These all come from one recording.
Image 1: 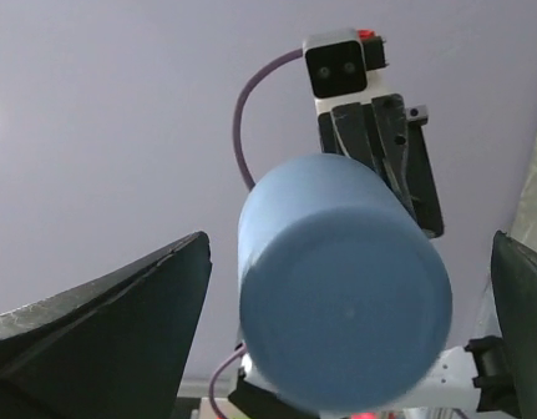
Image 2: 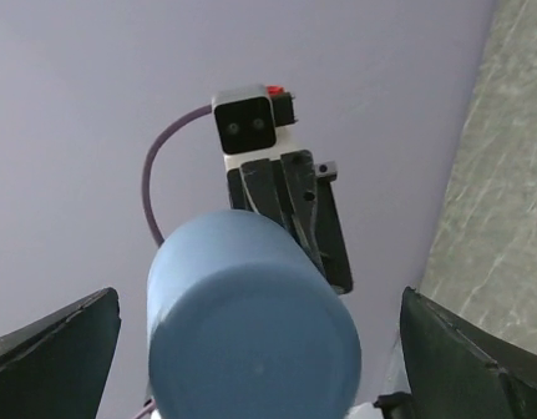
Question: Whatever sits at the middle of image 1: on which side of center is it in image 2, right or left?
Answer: Left

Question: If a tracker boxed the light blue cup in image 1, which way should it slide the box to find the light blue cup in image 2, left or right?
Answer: Left

